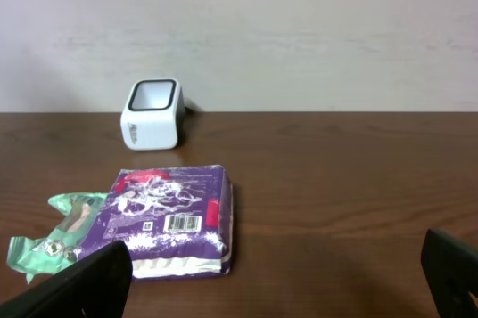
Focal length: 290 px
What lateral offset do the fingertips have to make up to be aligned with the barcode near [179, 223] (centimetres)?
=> 8.0 centimetres to the left
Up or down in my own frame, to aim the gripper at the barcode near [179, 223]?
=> Down
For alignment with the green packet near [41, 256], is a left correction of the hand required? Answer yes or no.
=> Yes
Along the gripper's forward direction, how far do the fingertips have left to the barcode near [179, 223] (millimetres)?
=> About 135 millimetres
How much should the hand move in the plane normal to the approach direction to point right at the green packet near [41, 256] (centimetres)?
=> 19.8 centimetres to the left and 11.0 centimetres down
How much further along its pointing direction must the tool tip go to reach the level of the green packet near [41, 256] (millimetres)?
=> About 116 millimetres
